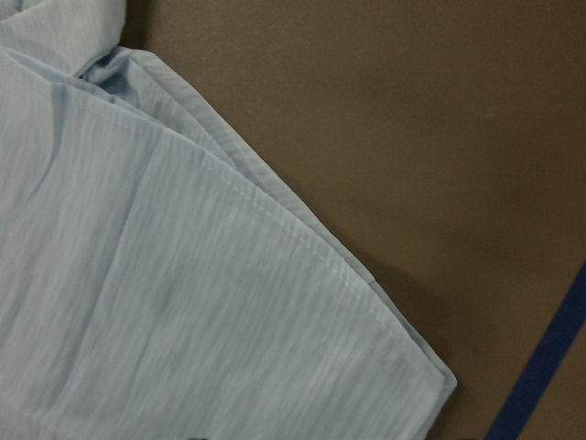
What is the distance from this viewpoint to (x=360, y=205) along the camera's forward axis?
17.7cm

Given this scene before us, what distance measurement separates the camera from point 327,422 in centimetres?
17.7

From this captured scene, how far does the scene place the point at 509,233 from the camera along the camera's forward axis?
0.163m

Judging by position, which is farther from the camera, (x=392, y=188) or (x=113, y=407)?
(x=113, y=407)

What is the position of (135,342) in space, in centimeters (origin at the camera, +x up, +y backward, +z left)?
(-5.8, -19.9, 7.5)

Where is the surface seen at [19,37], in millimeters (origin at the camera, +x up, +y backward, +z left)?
(94, -219, 143)

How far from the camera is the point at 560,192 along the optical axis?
15.9cm

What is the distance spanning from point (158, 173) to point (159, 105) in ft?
0.104

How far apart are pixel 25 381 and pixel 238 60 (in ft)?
0.633

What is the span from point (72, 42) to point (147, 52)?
4.2 centimetres

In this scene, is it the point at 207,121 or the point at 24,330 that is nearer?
the point at 207,121

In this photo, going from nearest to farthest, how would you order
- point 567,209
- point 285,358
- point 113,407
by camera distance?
point 567,209, point 285,358, point 113,407

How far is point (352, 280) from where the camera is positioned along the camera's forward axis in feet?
0.570

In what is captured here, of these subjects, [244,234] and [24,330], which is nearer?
[244,234]

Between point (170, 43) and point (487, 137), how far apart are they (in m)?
0.147

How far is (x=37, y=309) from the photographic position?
0.215 metres

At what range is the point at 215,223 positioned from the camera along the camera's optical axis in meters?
0.190

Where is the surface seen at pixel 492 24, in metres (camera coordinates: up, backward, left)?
(0.076, -0.165, -0.078)

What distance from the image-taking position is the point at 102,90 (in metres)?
0.204

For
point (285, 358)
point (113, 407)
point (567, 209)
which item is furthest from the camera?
point (113, 407)

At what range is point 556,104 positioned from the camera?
0.159 m

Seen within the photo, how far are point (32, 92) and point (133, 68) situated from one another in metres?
0.061

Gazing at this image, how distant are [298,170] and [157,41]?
0.094 m
